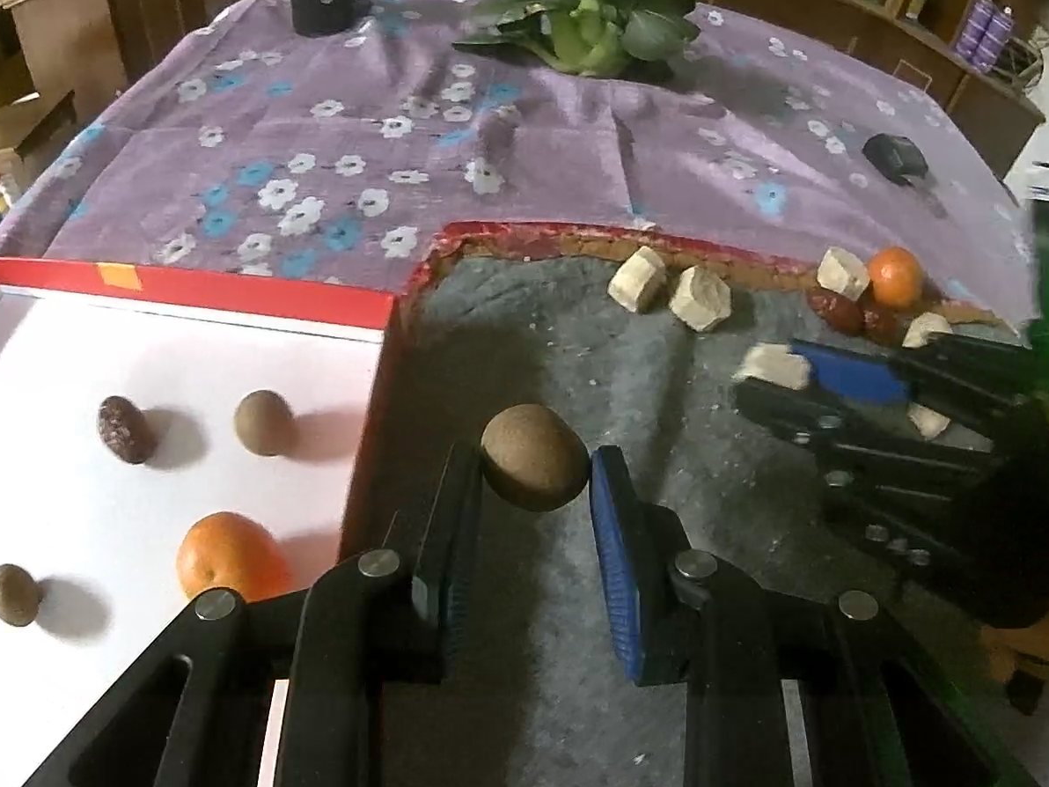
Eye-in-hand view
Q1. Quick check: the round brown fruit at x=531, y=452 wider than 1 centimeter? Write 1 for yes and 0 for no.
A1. 1

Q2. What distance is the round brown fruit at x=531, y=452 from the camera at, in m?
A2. It's 0.114 meters away.

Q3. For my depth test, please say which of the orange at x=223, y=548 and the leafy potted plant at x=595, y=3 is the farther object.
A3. The leafy potted plant lies farther out.

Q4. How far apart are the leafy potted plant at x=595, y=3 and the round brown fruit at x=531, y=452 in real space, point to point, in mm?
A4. Somewhere around 336 millimeters.

